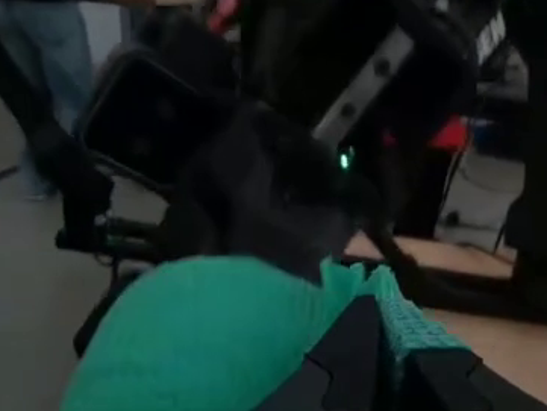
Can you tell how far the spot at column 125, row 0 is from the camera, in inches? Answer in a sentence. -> In camera coordinates, the spot at column 125, row 0 has a depth of 101.2 inches.
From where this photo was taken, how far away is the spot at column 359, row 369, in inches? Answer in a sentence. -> In this image, the depth of the spot at column 359, row 369 is roughly 2.7 inches.
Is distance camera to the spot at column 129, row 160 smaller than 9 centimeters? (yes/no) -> No
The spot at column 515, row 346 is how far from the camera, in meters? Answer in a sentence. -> The distance from the camera to the spot at column 515, row 346 is 0.540 meters.
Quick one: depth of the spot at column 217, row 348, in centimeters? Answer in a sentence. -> Relative to the camera, the spot at column 217, row 348 sits at a depth of 9.7 centimeters.
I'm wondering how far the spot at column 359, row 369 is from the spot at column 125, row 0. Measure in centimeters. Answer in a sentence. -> The spot at column 359, row 369 lies at a distance from the spot at column 125, row 0 of about 280.1 centimeters.
